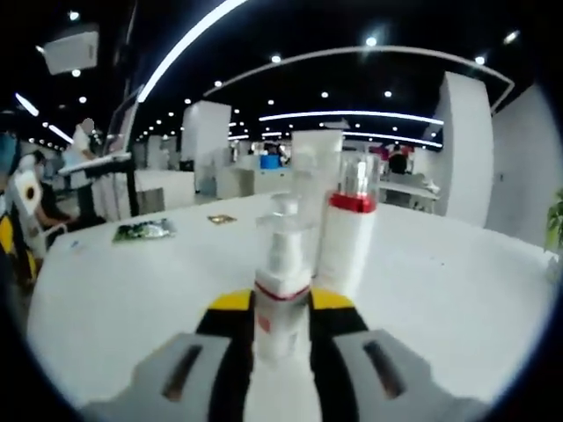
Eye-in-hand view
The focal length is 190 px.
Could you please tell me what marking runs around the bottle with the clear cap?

A red band

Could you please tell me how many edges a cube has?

Twelve edges

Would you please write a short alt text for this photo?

A robot gripper reaches toward white toiletry containers on a table in a large, brightly lit room.

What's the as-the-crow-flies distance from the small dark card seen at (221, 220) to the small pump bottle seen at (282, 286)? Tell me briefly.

Straight line: 15.8 inches.

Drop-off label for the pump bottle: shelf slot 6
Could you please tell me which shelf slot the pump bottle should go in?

The pump bottle should go in shelf slot 6.

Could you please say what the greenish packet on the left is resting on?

The greenish packet is resting on the white table.

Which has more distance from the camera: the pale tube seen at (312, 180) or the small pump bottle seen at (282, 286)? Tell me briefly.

Looks like the pale tube.

